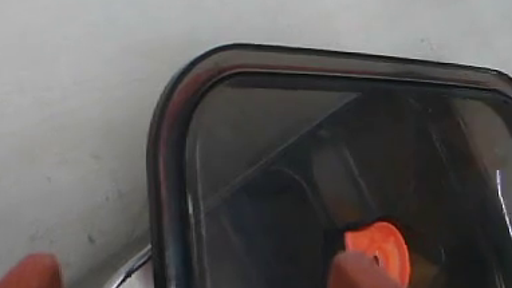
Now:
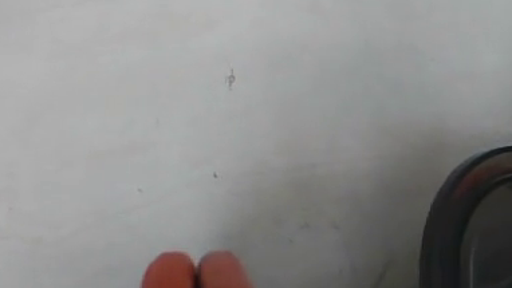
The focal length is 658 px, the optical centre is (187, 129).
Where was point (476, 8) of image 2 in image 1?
out of view
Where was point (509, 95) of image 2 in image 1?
[257, 3]
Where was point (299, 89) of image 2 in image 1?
[35, 21]
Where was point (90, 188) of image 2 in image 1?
out of view
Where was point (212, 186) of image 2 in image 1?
out of view
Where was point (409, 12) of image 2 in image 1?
out of view
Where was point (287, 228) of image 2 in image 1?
[42, 166]
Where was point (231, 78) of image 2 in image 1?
out of view
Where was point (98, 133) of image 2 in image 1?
out of view
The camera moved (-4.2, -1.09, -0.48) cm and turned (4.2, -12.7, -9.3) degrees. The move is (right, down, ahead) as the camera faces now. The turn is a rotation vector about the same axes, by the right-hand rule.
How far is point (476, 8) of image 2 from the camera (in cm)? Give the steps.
Same point in image 1: out of view, so can't triangulate
Depth by eye: about 32.6 cm
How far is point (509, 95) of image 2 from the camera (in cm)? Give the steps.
Same point in image 1: (257, 3)
Lens distortion: small
Without the rotation = (257, 3) rotated by (-4.2, 12.7, 9.3) degrees = (425, 73)
Parallax in x = 425 - 509 = -84 px
Pixels from centre = 425 - 187 = 238 px
Depth = (focal length * move right - pixels from centre * move ahead) / parallax = (658 * (-4.2) - 238 * (-0.48)) / (-84) = (-2763.6 - (-114.24)) / (-84) = -2649.36 / (-84) = 31.5 cm
